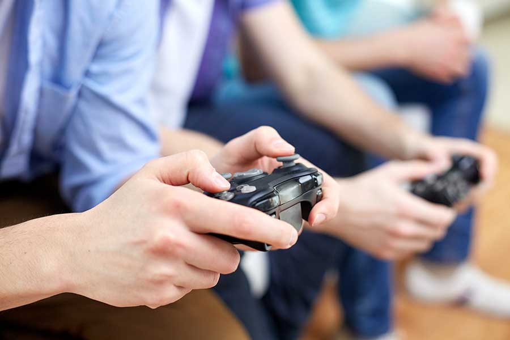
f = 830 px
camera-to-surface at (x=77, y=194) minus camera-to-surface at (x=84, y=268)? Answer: 26.7 centimetres
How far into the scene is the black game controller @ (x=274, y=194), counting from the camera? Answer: 63.1 centimetres
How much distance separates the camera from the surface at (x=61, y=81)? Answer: 86.4 centimetres
